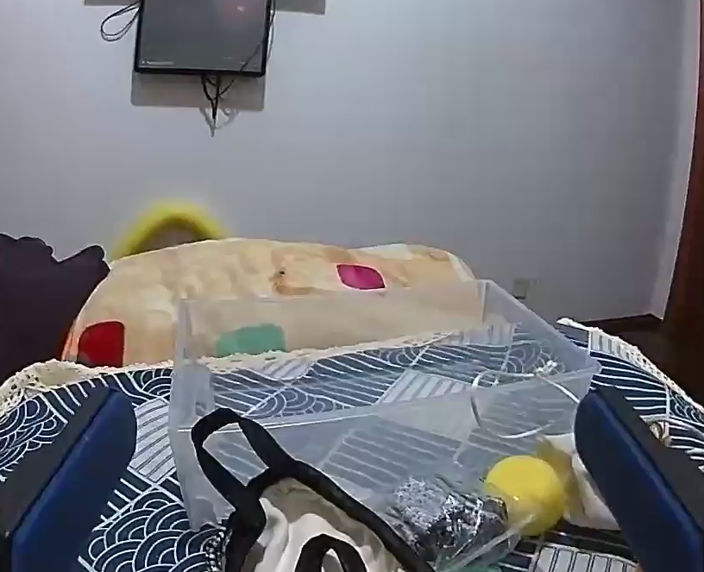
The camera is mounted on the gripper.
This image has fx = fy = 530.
[request] Camera-wise, the yellow ball at pixel column 519, row 487 or the spot at column 167, row 156, which is closer?
[reply] yellow ball at pixel column 519, row 487
[request] Camera-wise, the spot at column 518, row 40 or the blue patterned cloth at pixel column 148, row 562, which is closer?
[reply] blue patterned cloth at pixel column 148, row 562
[request] Camera-wise, the spot at column 117, row 381 or the spot at column 383, row 158, which is closer?
[reply] spot at column 117, row 381
